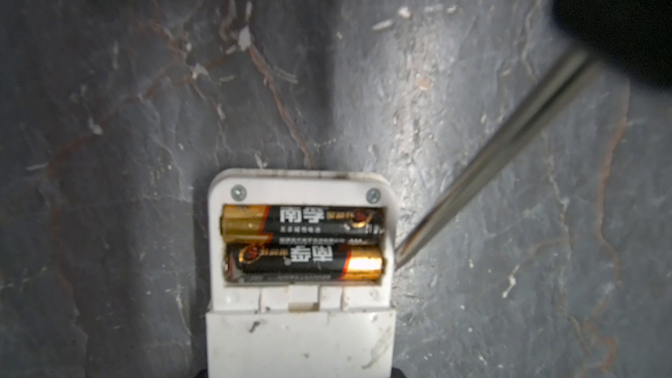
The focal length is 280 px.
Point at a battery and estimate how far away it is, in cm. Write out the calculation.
Pixel: (255, 262)
Edges: (225, 263), (383, 262)
Size in the image = √((383 − 225)² + (263 − 262)²) = 158 px
True size ≈ 4.4 cm
Depth = focal length × true size / size in the image = 280 × 4.4 / 158 = 7.8 cm
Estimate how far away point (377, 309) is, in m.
0.081
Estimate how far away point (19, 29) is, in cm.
7.3
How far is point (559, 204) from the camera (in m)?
0.099
